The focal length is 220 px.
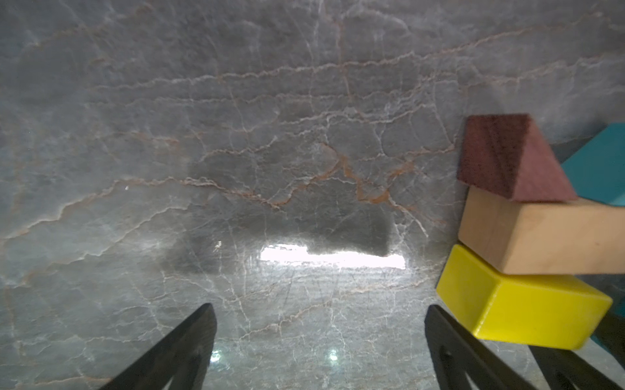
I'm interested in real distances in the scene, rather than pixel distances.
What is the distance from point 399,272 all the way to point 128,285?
140 mm

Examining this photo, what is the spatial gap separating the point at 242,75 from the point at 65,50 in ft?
0.209

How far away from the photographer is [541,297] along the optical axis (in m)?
0.090

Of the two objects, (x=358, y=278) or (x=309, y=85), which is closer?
(x=309, y=85)

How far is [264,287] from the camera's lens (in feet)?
0.378

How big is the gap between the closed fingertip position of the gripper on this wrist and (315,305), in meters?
0.027

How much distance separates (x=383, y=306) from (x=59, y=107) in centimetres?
17.1

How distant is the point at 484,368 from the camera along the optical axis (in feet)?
0.198

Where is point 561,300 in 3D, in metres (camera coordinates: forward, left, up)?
(0.091, -0.102, -0.042)

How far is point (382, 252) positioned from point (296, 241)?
4.5 centimetres

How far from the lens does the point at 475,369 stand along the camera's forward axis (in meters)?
0.063

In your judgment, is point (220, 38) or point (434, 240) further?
point (434, 240)

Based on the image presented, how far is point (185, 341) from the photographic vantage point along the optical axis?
0.082 metres

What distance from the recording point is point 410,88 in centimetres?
9.3

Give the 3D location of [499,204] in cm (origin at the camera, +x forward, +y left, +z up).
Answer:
(9.1, -7.6, -0.4)

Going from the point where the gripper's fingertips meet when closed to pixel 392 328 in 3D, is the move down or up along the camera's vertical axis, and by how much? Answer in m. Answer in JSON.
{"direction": "down", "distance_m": 0.024}

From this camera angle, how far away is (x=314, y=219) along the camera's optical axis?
106 mm

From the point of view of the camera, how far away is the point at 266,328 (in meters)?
0.123

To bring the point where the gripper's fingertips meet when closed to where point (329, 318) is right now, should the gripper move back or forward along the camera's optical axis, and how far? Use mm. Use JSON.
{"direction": "forward", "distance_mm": 29}

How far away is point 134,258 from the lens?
0.346 feet

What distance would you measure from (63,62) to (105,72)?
0.014 m

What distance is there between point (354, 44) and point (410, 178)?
2.35 inches

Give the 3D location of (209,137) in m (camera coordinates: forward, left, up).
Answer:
(0.093, 0.046, 0.022)

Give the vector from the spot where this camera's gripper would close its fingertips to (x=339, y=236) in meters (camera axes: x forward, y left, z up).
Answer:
(0.015, -0.011, 0.030)
